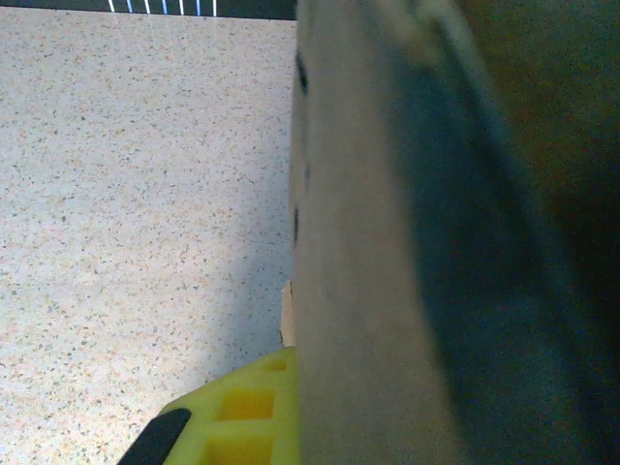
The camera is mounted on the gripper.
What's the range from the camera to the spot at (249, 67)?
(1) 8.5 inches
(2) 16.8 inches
2
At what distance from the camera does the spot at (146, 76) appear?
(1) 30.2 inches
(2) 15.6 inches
2
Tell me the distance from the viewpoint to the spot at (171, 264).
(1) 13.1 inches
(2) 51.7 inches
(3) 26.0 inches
1
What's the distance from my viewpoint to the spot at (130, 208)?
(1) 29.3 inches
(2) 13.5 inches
2
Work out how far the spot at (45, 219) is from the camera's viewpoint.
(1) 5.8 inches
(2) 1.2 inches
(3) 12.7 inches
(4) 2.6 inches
3
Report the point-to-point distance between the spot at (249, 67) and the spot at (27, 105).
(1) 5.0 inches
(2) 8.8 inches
2
